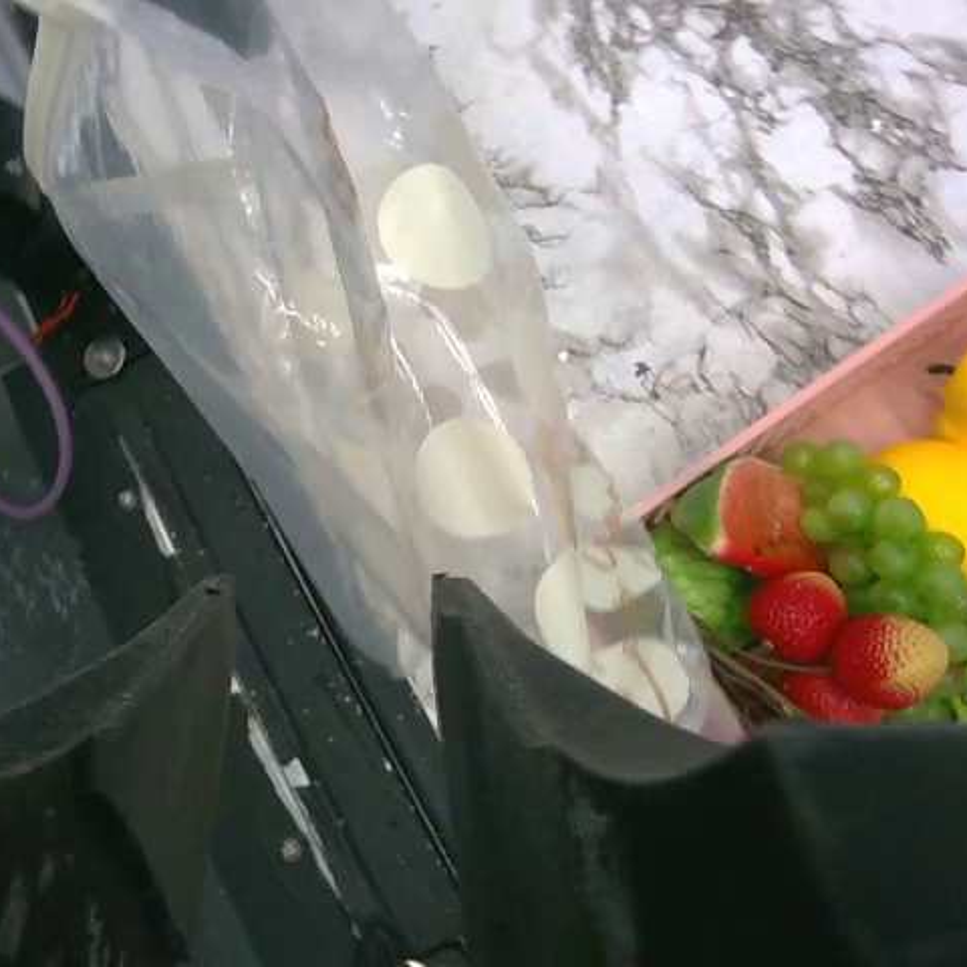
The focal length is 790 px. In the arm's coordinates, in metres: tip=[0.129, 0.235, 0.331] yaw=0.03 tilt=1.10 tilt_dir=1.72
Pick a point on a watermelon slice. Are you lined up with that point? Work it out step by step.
Watermelon slice: at (738, 514)
Where the gripper would land, going straight down: (489, 640)
Gap right in the picture ≈ 0.116 m
Gap up in the picture ≈ 0.047 m
Picture right, in the arm's axes = (cos(yaw), sin(yaw)) = (cos(0.03), sin(0.03)) = (1.000, 0.030)
Picture up, in the arm's axes = (-sin(yaw), cos(yaw)) = (-0.030, 1.000)
Move = gap right × picture right + gap up × picture up = 0.116 × (1.000, 0.030) + 0.047 × (-0.030, 1.000) = (0.115, 0.050) m
Target = tip + move = (0.129, 0.235) + (0.115, 0.050) = (0.244, 0.285) m
Distance to move = √(0.115² + 0.050²) = 0.125 m
Lined up (within 0.02 m)? 0.125 ≥ 0.02, so no
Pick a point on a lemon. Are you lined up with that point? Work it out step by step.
Lemon: at (957, 484)
Where the gripper would land, going straight down: (489, 640)
Gap right in the picture ≈ 0.221 m
Gap up in the picture ≈ 0.063 m
Picture right, in the arm's axes = (cos(yaw), sin(yaw)) = (cos(0.03), sin(0.03)) = (1.000, 0.030)
Picture up, in the arm's axes = (-sin(yaw), cos(yaw)) = (-0.030, 1.000)
Move = gap right × picture right + gap up × picture up = 0.221 × (1.000, 0.030) + 0.063 × (-0.030, 1.000) = (0.219, 0.070) m
Target = tip + move = (0.129, 0.235) + (0.219, 0.070) = (0.348, 0.305) m
Distance to move = √(0.219² + 0.070²) = 0.230 m
Lined up (within 0.02 m)? 0.230 ≥ 0.02, so no
